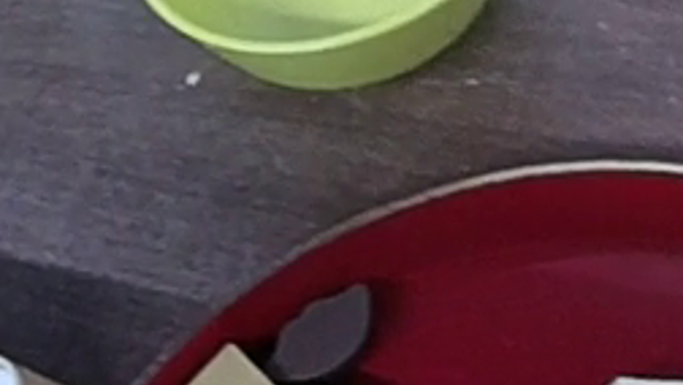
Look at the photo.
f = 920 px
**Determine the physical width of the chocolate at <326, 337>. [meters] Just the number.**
0.018

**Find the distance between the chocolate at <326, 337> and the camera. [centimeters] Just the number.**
23.3

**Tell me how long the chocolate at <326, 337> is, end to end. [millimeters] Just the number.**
30

